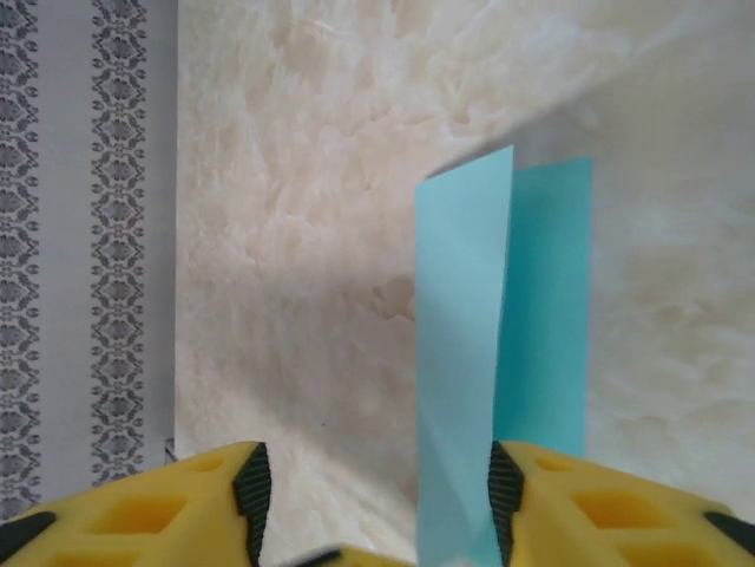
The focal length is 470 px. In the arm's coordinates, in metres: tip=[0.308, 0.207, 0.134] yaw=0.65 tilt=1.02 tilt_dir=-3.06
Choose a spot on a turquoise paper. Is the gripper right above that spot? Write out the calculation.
Turquoise paper: at (501, 377)
Spot straight below the gripper: (656, 390)
Offset right in the image ≈ -0.069 m
Offset up in the image ≈ -0.003 m
Image right, in the arm's axes = (cos(yaw), sin(yaw)) = (cos(0.65), sin(0.65)) = (0.796, 0.605)
Image up, in the arm's axes = (-sin(yaw), cos(yaw)) = (-0.605, 0.796)
Move = offset right × image right + offset up × image up = -0.069 × (0.796, 0.605) + (-0.003) × (-0.605, 0.796) = (-0.053, -0.044) m
New position = tip + move = (0.308, 0.207) + (-0.053, -0.044) = (0.255, 0.163) m
Distance to move = √((-0.053)² + (-0.044)²) = 0.069 m
Lined up (within 0.02 m)? 0.069 ≥ 0.02, so no
